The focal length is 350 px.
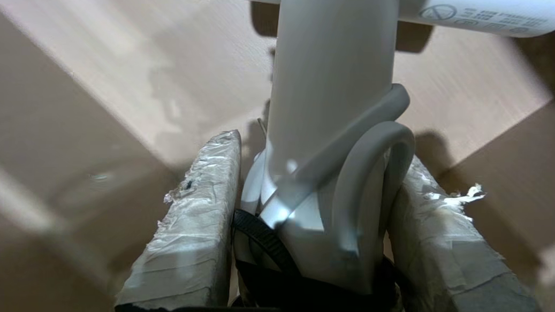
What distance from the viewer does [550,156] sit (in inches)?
7.61

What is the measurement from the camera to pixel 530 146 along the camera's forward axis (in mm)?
208

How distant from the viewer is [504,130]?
232mm

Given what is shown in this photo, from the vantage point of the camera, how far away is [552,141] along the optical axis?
19.9 cm

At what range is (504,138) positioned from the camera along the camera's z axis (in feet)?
0.749

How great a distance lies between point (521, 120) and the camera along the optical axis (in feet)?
0.747

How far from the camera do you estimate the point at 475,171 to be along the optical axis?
0.750ft

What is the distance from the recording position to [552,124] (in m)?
0.207
